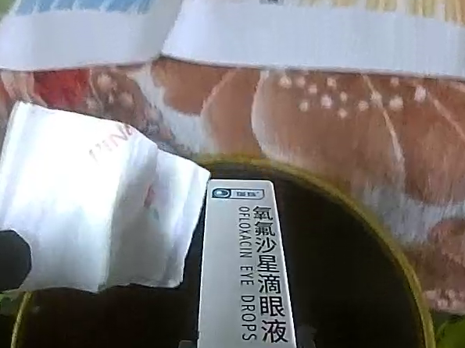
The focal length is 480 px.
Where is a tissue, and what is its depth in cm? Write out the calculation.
Location: (102, 206)
Edges: (77, 289), (115, 121)
Span in pixels = √((115 - 77)² + (289 - 121)²) = 172 px
Actual span ≈ 6.0 cm
Distance = focal length × actual span / span in pixels = 480 × 6.0 / 172 = 16.7 cm
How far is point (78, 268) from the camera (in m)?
0.160
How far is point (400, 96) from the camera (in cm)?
22.2
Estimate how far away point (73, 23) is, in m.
0.287
